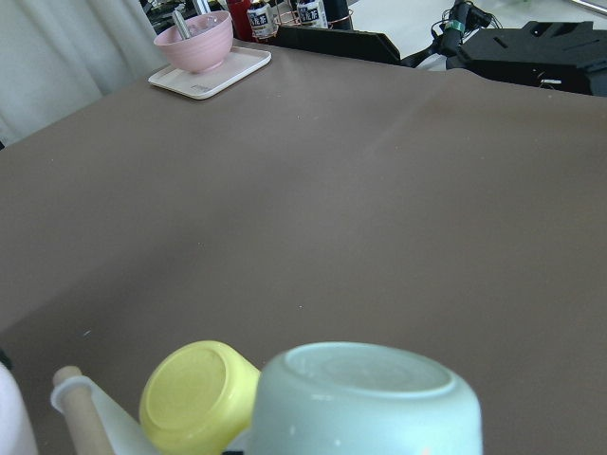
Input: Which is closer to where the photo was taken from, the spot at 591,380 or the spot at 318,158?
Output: the spot at 591,380
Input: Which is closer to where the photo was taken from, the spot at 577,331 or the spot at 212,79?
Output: the spot at 577,331
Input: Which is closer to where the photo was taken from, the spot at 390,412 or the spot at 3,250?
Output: the spot at 390,412
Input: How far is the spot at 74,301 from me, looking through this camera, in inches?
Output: 21.7 inches, roughly.
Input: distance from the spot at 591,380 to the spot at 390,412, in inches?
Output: 11.5 inches
